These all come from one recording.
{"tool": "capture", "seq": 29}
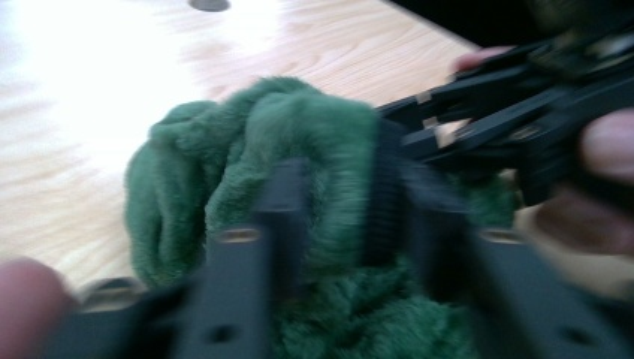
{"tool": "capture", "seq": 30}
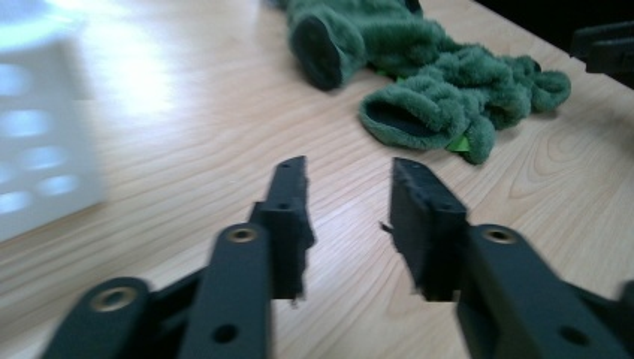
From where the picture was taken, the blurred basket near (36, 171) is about 11.5 centimetres away.
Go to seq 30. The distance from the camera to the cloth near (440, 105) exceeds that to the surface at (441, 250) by 12.9 centimetres.
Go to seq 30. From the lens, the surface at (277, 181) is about 8.9 centimetres away.
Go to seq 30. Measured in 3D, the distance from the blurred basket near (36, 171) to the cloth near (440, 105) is 20.7 centimetres.
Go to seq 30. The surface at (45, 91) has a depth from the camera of 9.8 centimetres.
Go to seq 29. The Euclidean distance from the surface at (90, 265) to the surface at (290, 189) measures 14.0 centimetres.
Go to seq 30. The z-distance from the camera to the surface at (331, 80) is 23.6 centimetres.
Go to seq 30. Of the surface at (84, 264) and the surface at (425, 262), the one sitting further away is the surface at (84, 264).
